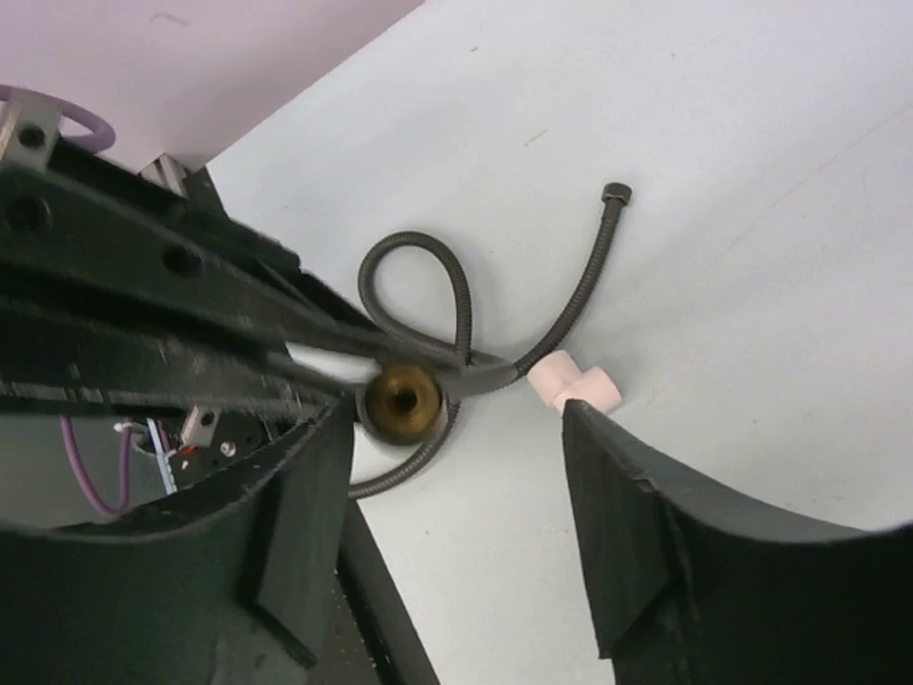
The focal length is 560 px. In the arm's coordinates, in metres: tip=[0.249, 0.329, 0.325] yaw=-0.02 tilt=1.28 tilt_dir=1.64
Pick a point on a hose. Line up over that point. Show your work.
Hose: pixel (616, 196)
Going straight down, the gripper lands at: (458, 409)
Offset right in the image ≈ 0.053 m
Offset up in the image ≈ 0.252 m
Image right, in the arm's axes = (cos(yaw), sin(yaw)) = (cos(-0.02), sin(-0.02)) = (1.000, -0.020)
Image up, in the arm's axes = (-sin(yaw), cos(yaw)) = (0.020, 1.000)
Move = offset right * image right + offset up * image up = 0.053 * (1.000, -0.020) + 0.252 * (0.020, 1.000) = (0.058, 0.251) m
Goal = tip + move = (0.249, 0.329) + (0.058, 0.251) = (0.307, 0.580) m
Distance to move = sqrt(0.058^2 + 0.251^2) = 0.258 m
Lined up already (within 0.02 m)? 0.258 >= 0.02, so no
